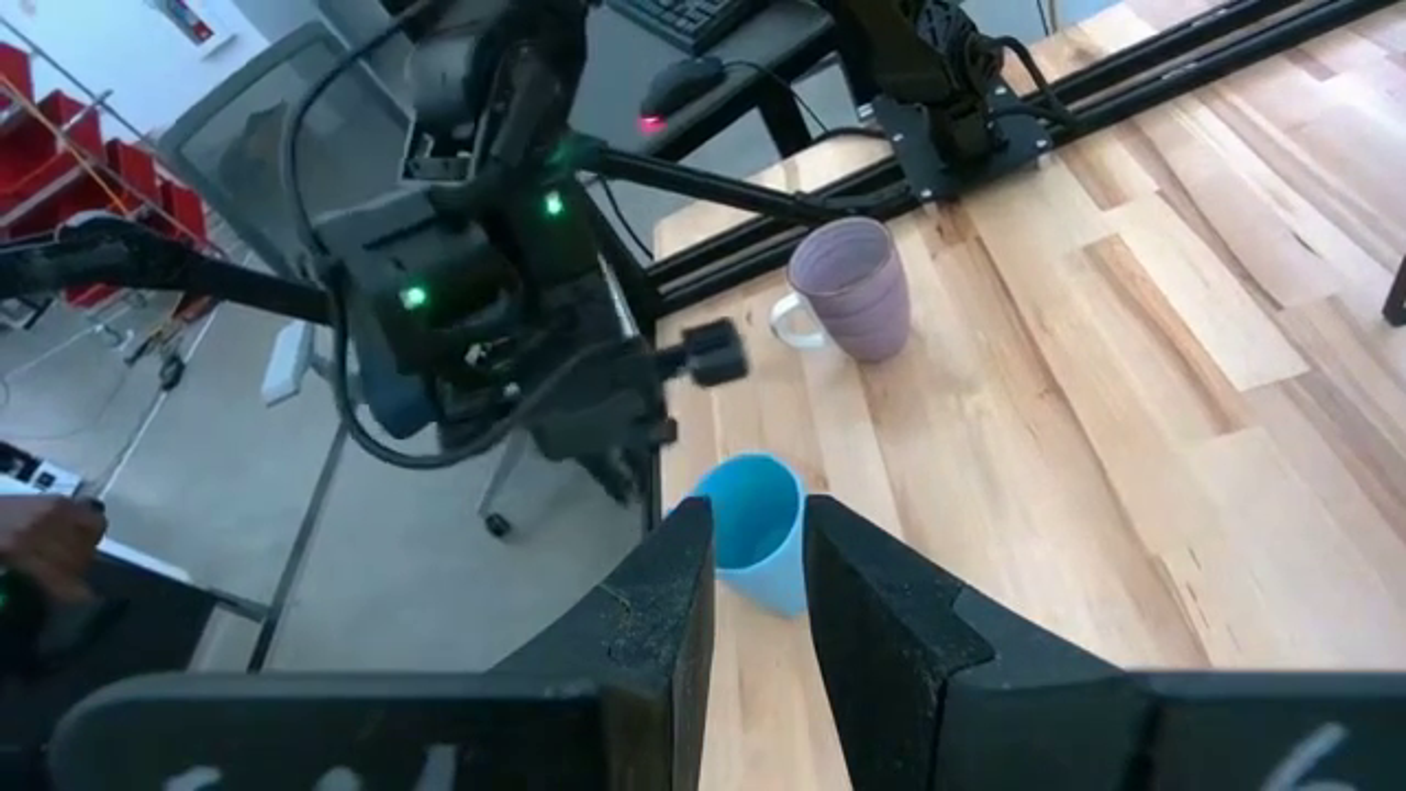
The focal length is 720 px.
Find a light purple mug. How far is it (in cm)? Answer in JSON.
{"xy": [846, 275], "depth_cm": 58.1}
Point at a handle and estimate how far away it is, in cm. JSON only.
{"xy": [798, 339], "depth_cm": 60.0}
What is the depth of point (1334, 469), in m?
0.410
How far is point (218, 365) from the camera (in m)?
3.702
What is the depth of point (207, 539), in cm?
265.8
